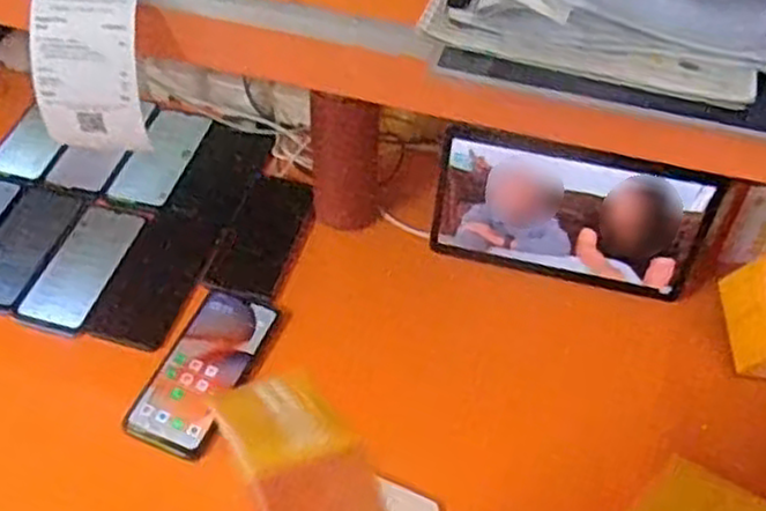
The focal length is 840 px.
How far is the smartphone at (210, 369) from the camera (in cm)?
79.2
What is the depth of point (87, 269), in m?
0.869
